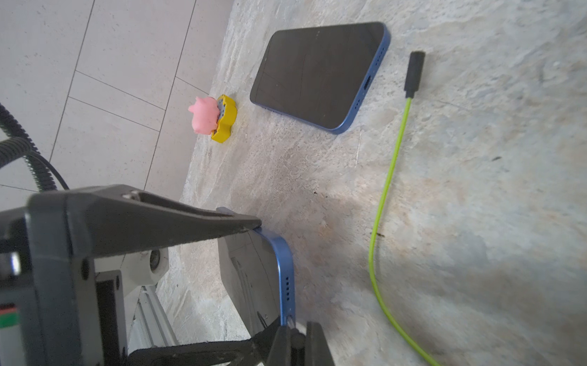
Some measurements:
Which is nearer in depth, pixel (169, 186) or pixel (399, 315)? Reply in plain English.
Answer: pixel (399, 315)
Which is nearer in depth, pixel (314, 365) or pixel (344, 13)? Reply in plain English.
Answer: pixel (314, 365)
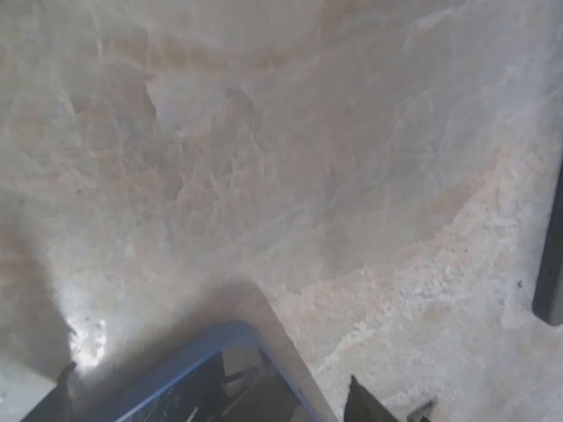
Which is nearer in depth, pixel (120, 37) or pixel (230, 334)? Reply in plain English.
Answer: pixel (120, 37)
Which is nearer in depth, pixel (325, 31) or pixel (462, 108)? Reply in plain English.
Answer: pixel (325, 31)
